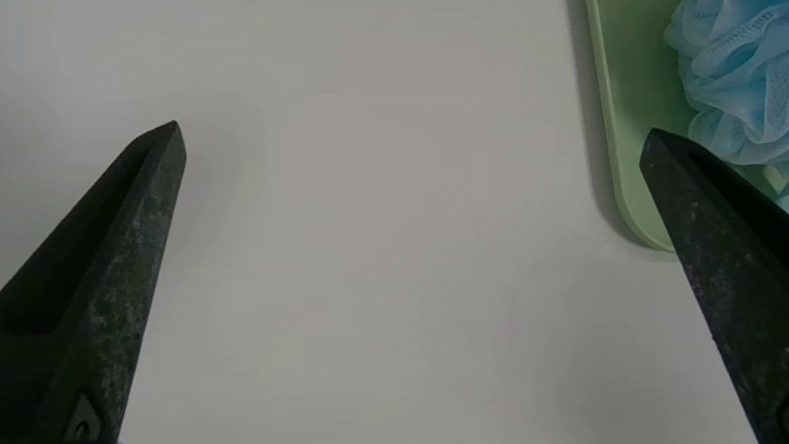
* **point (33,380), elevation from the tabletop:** 226 mm.
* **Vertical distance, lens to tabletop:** 301 mm.
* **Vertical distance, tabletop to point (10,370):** 225 mm.
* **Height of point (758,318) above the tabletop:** 217 mm.
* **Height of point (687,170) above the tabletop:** 200 mm.
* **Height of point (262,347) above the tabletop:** 0 mm.
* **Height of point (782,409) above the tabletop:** 220 mm.
